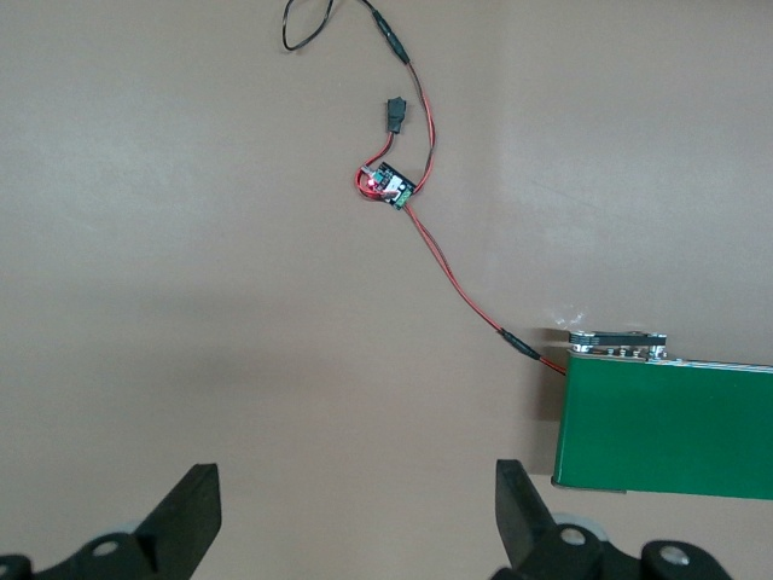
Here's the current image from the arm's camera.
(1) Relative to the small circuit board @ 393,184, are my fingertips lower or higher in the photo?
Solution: Lower.
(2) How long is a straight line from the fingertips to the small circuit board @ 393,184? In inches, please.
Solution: Around 16.7 inches.
